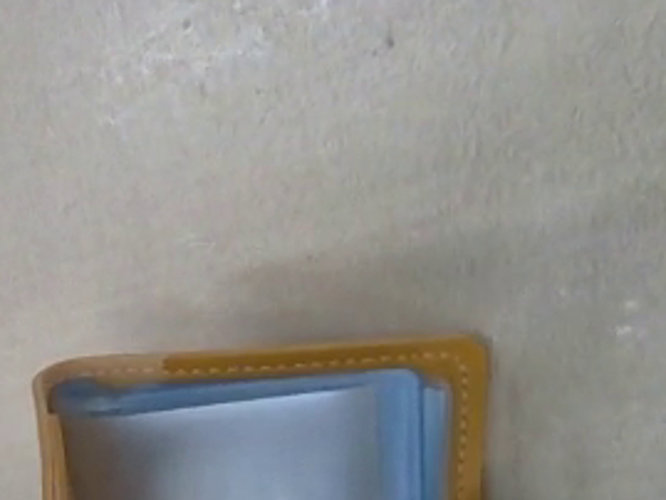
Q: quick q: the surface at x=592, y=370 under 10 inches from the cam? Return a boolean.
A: True
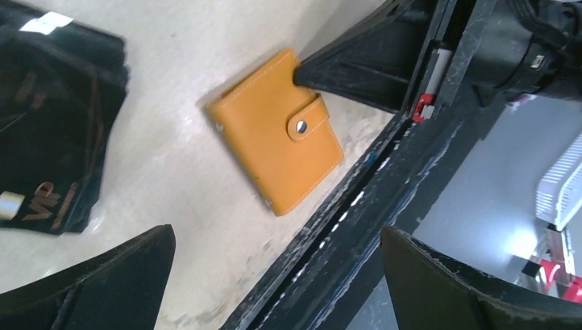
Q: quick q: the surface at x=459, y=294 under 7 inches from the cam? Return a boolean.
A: True
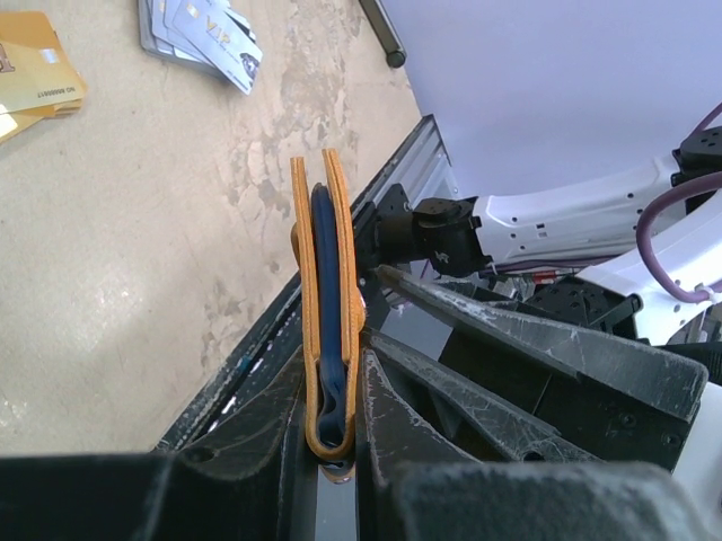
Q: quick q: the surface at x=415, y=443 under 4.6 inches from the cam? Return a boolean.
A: True
